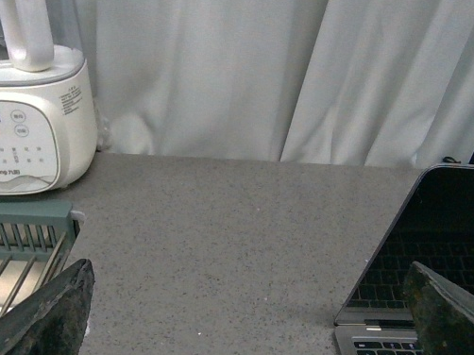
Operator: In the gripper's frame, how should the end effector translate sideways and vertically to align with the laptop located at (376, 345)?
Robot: It's 15.1 cm to the right and 23.6 cm down in the gripper's frame.
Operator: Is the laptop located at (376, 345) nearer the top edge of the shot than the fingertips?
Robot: No.
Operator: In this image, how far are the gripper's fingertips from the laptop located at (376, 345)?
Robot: Close to 32.7 cm.
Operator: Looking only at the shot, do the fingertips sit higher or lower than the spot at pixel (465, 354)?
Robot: In the shot, the fingertips appear higher than the spot at pixel (465, 354).
